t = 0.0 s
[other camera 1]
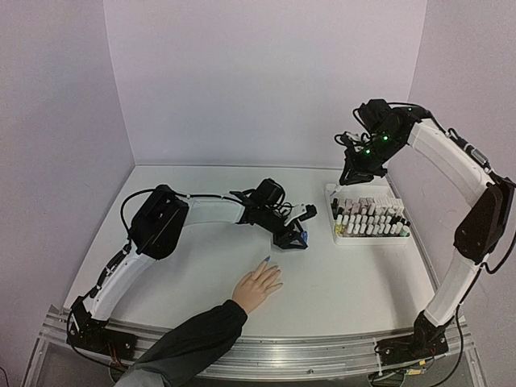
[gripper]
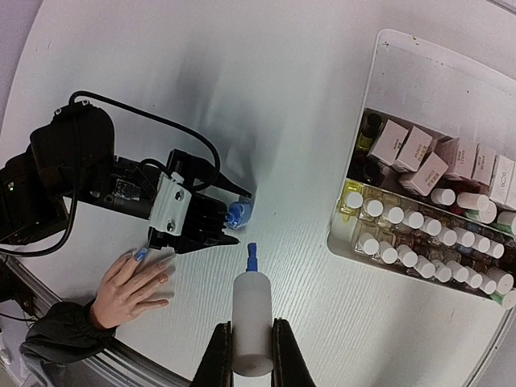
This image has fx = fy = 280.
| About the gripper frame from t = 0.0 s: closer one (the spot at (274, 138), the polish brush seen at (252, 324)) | polish brush seen at (252, 324) |
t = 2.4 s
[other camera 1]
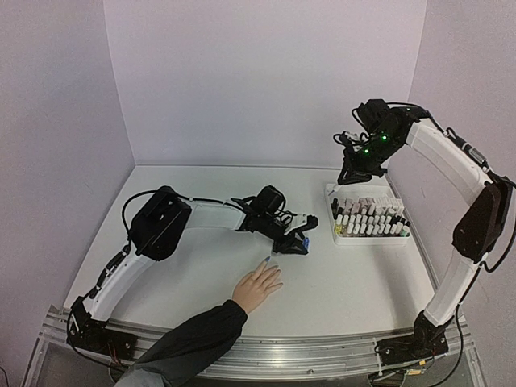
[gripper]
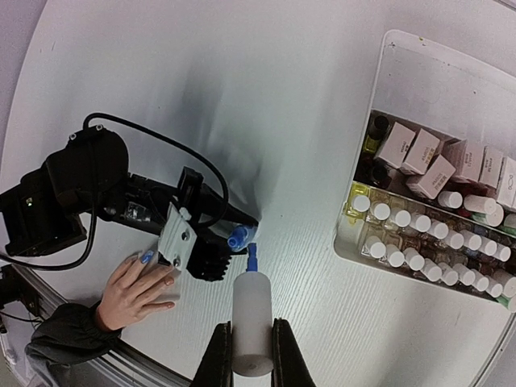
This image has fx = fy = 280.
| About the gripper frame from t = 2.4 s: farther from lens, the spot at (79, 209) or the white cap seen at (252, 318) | spot at (79, 209) |
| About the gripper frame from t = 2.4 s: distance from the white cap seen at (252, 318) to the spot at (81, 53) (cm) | 57 |
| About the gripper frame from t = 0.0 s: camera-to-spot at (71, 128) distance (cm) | 18 |
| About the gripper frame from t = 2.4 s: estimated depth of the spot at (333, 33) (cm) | 30 |
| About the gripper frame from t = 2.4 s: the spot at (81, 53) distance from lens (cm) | 43 |
